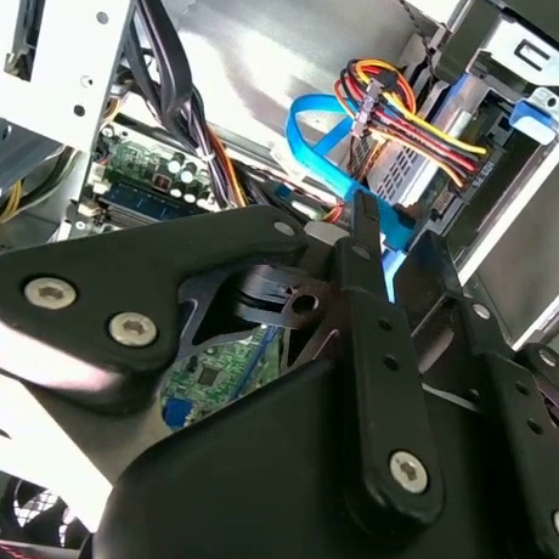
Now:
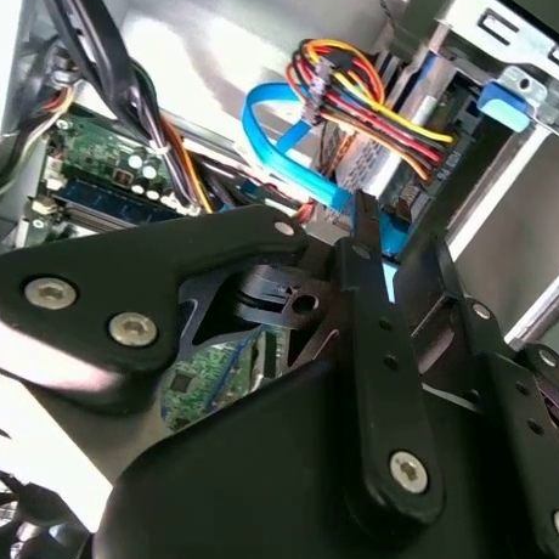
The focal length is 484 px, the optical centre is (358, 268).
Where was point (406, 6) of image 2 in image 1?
[451, 35]
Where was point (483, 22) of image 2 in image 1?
[519, 51]
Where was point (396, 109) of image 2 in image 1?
[430, 122]
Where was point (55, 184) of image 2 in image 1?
[101, 188]
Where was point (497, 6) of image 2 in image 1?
[532, 37]
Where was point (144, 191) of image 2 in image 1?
[181, 194]
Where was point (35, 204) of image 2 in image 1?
[81, 207]
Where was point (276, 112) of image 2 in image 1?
[307, 121]
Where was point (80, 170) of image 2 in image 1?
[122, 175]
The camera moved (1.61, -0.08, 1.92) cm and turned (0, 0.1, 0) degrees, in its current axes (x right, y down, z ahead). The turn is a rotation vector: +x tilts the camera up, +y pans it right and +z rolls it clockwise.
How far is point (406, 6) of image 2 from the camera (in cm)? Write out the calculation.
Same point in image 1: (451, 35)
Lens distortion: small
With the camera's turn undone = (451, 35) rotated by (0, -0.1, 0) degrees = (450, 35)
Parallax in x = 450 - 406 = 44 px
Pixels from centre = 450 - 358 = 92 px
Depth = (focal length * move right - pixels from centre * move ahead) / parallax = (484 * 1.61 - 92 * 1.92) / 44 = (779.24 - 176.64) / 44 = 602.6 / 44 = 13.7 cm
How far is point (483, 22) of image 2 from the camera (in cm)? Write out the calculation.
Same point in image 1: (519, 51)
Lens distortion: small
With the camera's turn undone = (519, 51) rotated by (0, -0.1, 0) degrees = (518, 51)
Parallax in x = 518 - 483 = 35 px
Pixels from centre = 518 - 358 = 160 px
Depth = (focal length * move right - pixels from centre * move ahead) / parallax = (484 * 1.61 - 160 * 1.92) / 35 = (779.24 - 307.2) / 35 = 472.04 / 35 = 13.5 cm
